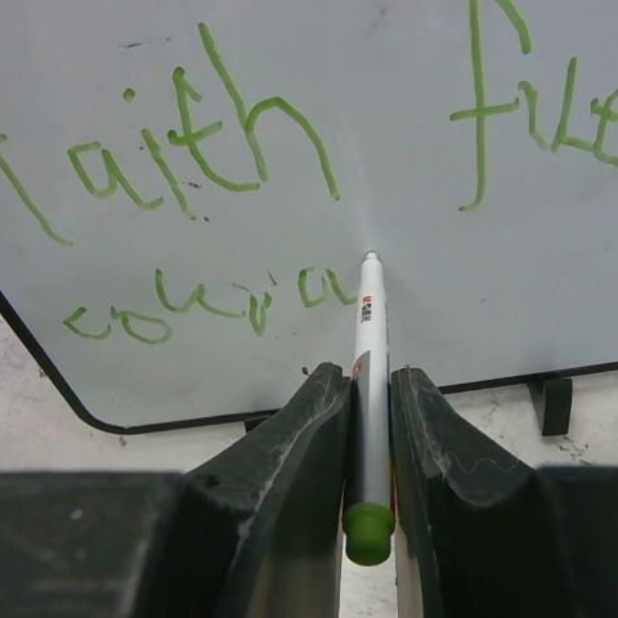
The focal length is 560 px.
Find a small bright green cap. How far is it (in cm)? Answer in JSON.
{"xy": [367, 518], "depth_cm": 9.5}
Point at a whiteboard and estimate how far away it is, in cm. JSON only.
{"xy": [182, 148], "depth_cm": 18.3}
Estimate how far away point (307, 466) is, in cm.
7.8
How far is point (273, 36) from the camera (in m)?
0.164
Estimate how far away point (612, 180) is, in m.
0.200
